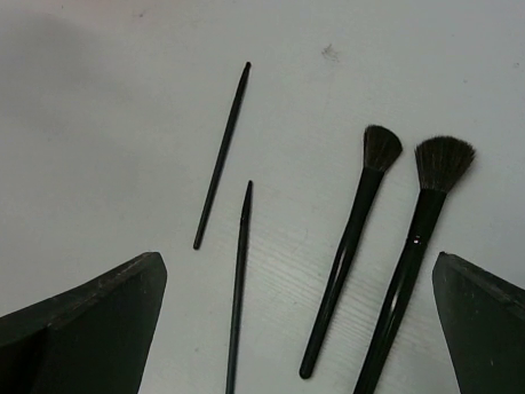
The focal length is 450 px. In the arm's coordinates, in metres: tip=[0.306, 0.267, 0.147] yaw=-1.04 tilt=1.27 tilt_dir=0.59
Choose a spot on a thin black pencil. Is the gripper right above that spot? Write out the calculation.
Thin black pencil: pixel (245, 75)
Going straight down, the gripper lands at: (341, 326)
Offset right in the picture ~ -0.071 m
Offset up in the picture ~ 0.201 m
Picture right, in the arm's axes = (cos(yaw), sin(yaw)) = (cos(-1.04), sin(-1.04)) = (0.506, -0.862)
Picture up, in the arm's axes = (-sin(yaw), cos(yaw)) = (0.862, 0.506)
Move = offset right * picture right + offset up * picture up = -0.071 * (0.506, -0.862) + 0.201 * (0.862, 0.506) = (0.137, 0.163) m
Goal = tip + move = (0.306, 0.267) + (0.137, 0.163) = (0.443, 0.430) m
Distance to move = sqrt(0.137**2 + 0.163**2) = 0.213 m
Lined up (within 0.02 m)? 0.213 >= 0.02, so no
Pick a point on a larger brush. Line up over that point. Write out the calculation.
Larger brush: pixel (443, 156)
Going straight down, the gripper lands at: (341, 326)
Offset right in the picture ~ 0.072 m
Offset up in the picture ~ 0.105 m
Picture right, in the arm's axes = (cos(yaw), sin(yaw)) = (cos(-1.04), sin(-1.04)) = (0.506, -0.862)
Picture up, in the arm's axes = (-sin(yaw), cos(yaw)) = (0.862, 0.506)
Move = offset right * picture right + offset up * picture up = 0.072 * (0.506, -0.862) + 0.105 * (0.862, 0.506) = (0.127, -0.009) m
Goal = tip + move = (0.306, 0.267) + (0.127, -0.009) = (0.433, 0.258) m
Distance to move = sqrt(0.127**2 + (-0.009)**2) = 0.127 m
Lined up before the move (within 0.02 m)? 0.127 >= 0.02, so no
